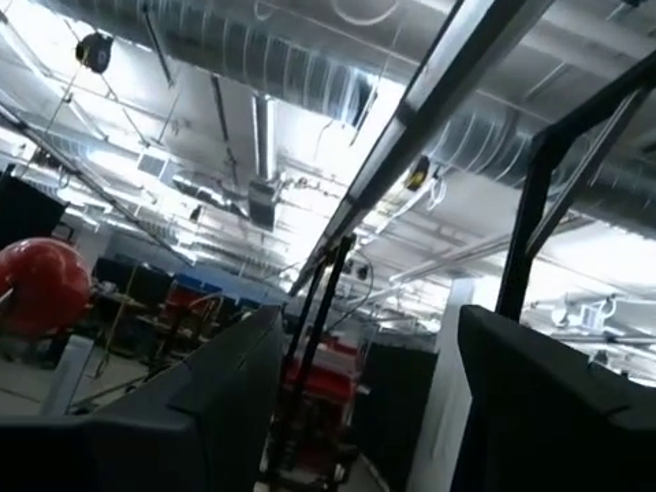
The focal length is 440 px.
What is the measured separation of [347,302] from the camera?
6.02 meters

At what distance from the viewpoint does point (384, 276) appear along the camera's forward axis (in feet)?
20.49

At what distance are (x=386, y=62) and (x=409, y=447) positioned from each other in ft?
14.33

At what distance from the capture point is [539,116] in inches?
107.28

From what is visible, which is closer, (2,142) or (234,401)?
(234,401)

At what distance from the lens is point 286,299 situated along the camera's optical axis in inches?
229.61

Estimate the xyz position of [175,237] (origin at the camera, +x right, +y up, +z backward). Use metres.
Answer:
(-2.025, 0.117, -5.924)

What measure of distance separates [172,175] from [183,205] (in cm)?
45.0

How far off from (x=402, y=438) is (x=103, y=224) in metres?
4.62

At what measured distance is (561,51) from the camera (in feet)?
6.78

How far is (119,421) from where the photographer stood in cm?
4.1

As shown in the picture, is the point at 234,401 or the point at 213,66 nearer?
the point at 234,401

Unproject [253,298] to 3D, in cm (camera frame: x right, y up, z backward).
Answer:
(-96.3, -68.3, -576.2)

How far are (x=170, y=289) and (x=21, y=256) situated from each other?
208.79 inches

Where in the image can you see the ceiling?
(454, 235)

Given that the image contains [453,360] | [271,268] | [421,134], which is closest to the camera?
[421,134]

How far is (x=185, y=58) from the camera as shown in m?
2.75

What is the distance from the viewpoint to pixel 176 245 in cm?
593.7
